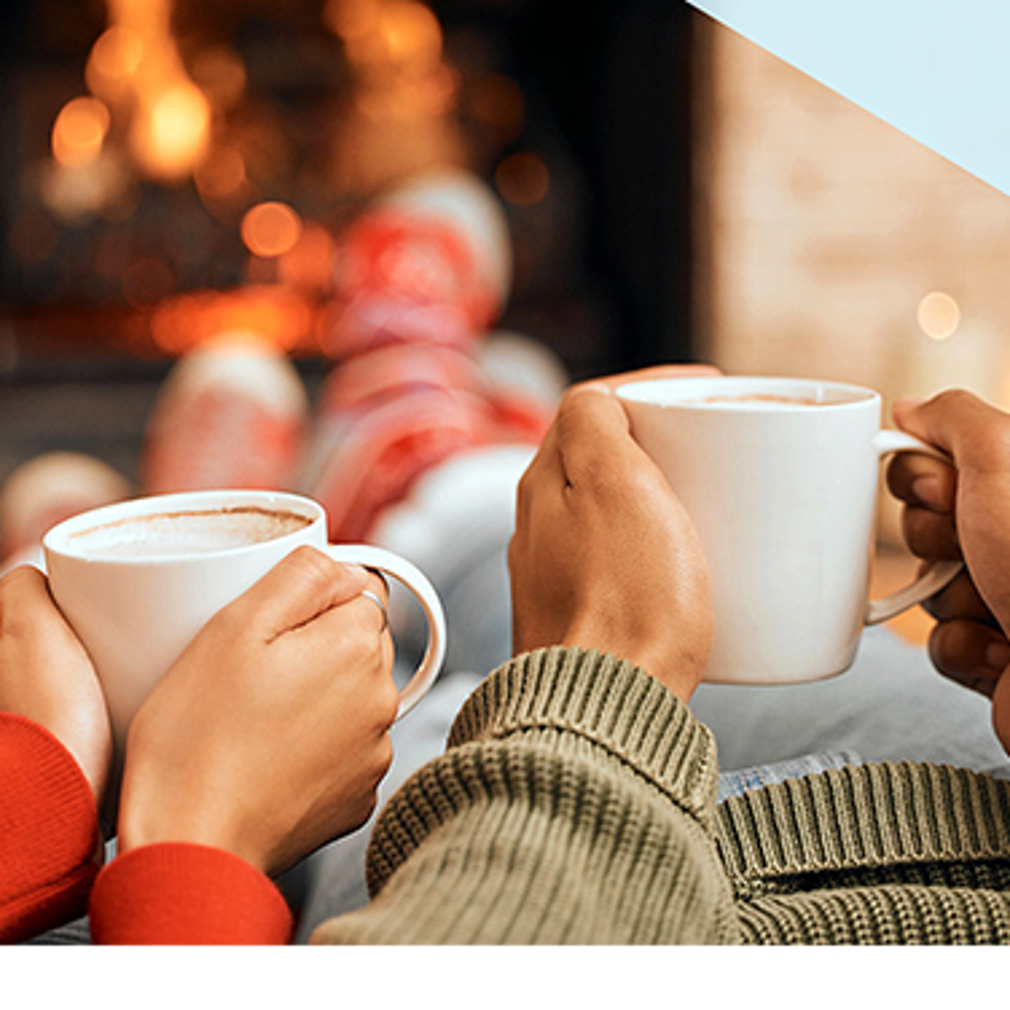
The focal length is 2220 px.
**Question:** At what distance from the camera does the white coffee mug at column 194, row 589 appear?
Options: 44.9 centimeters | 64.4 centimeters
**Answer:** 64.4 centimeters

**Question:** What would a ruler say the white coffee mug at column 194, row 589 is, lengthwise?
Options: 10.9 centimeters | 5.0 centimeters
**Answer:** 10.9 centimeters

